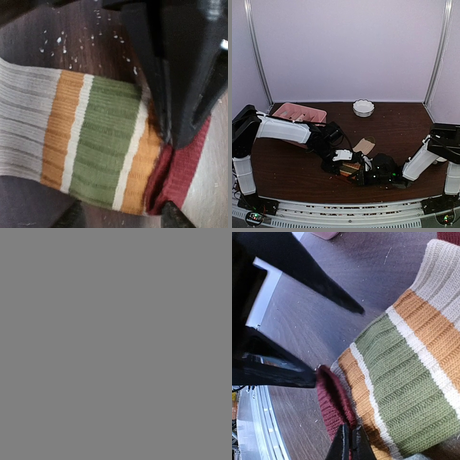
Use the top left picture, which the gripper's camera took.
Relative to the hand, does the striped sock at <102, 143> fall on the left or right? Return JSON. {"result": "left"}
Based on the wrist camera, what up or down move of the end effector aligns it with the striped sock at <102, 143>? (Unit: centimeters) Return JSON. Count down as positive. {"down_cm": -3}
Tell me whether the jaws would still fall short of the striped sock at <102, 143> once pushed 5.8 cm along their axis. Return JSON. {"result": false}
